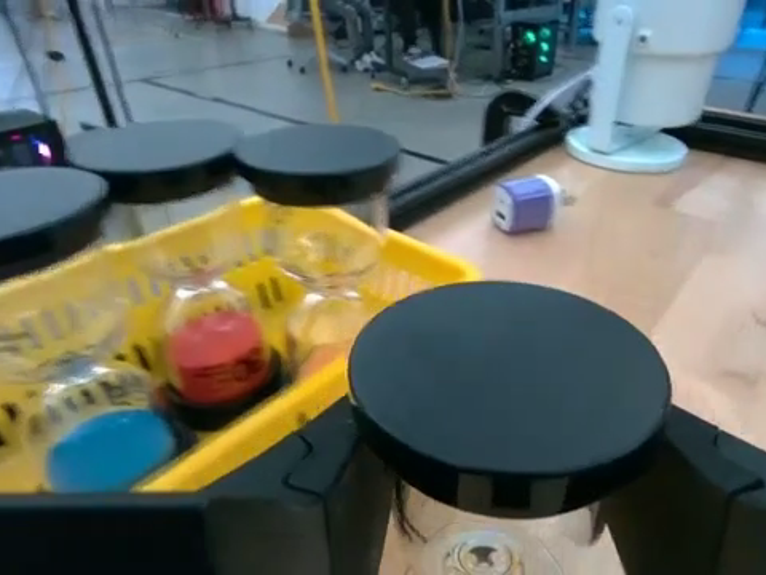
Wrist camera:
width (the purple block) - 4.4 cm
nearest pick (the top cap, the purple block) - the top cap
